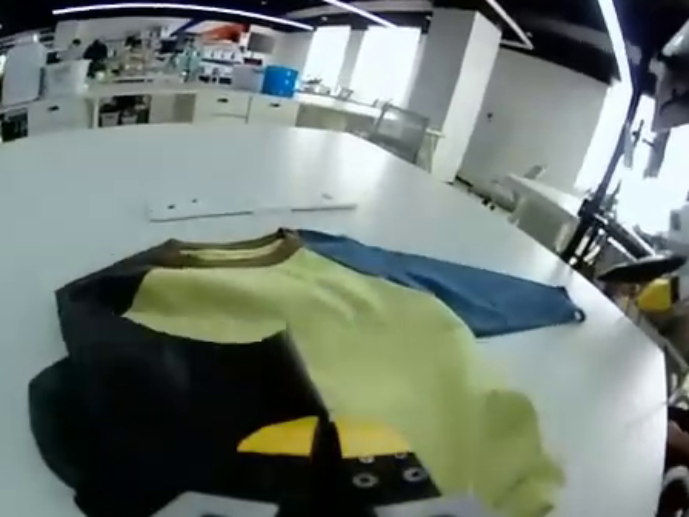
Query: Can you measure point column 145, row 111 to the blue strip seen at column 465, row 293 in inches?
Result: That's roughly 191.9 in.
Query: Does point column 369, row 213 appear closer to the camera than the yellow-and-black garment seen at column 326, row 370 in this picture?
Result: nope
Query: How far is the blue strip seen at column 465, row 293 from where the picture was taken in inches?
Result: I'd say 13.6 in.
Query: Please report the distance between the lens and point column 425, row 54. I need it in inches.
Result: The depth is 150.6 in.
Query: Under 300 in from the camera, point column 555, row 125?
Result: yep
